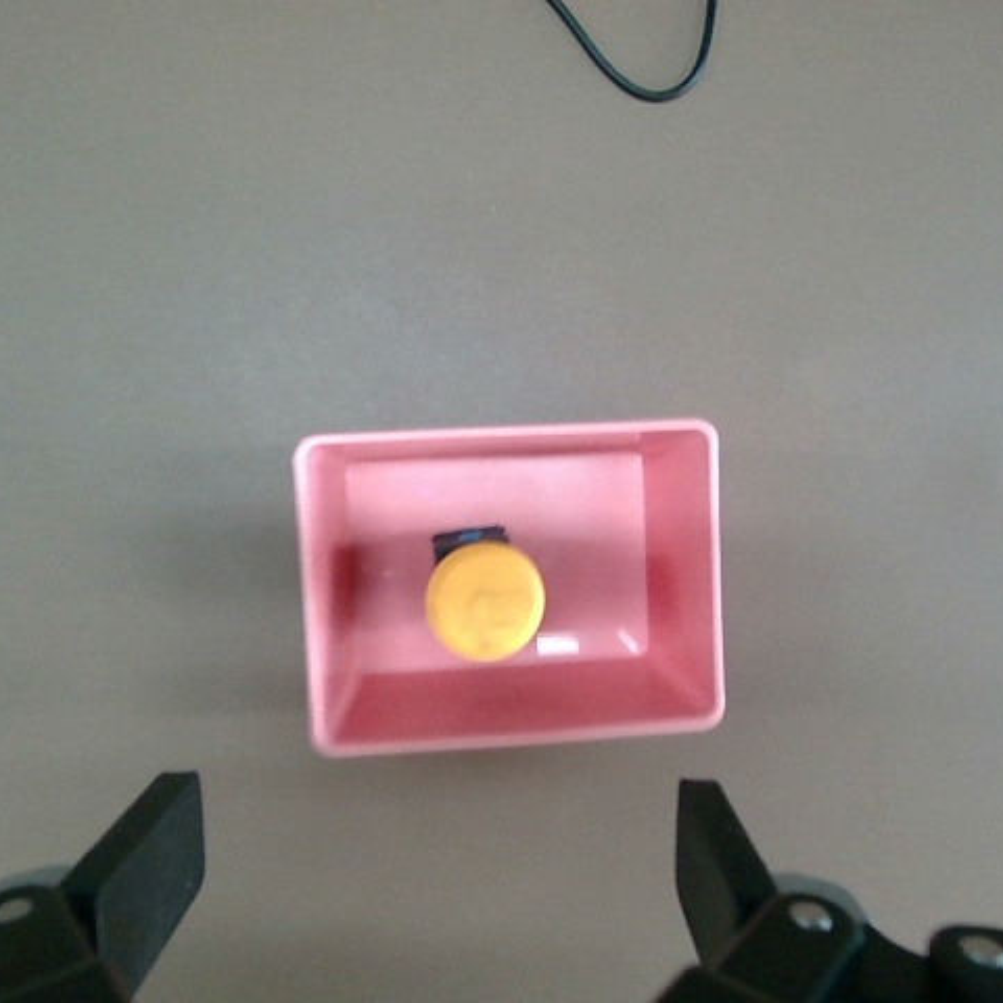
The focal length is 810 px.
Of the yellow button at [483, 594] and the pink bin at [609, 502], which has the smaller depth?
Looks like the yellow button.
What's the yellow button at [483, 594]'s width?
That'd be about 3.8 centimetres.
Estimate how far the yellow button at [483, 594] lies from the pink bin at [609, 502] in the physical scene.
Estimated: 10.2 centimetres.
